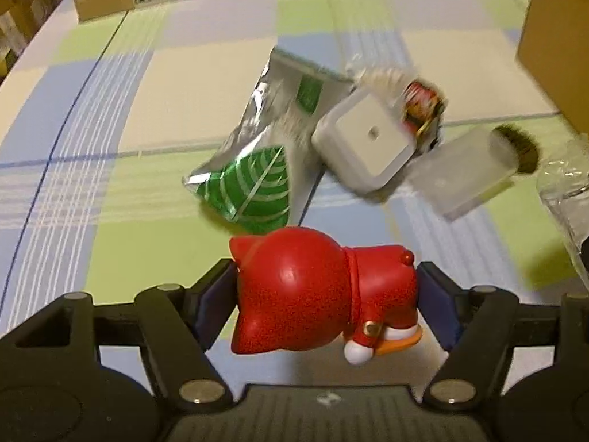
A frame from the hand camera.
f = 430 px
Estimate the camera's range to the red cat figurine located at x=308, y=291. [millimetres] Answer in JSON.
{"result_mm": 129}

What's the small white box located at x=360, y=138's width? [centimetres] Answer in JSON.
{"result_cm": 6.5}

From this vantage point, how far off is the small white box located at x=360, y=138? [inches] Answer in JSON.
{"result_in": 11.9}

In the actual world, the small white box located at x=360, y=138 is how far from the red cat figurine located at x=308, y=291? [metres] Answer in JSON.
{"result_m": 0.185}

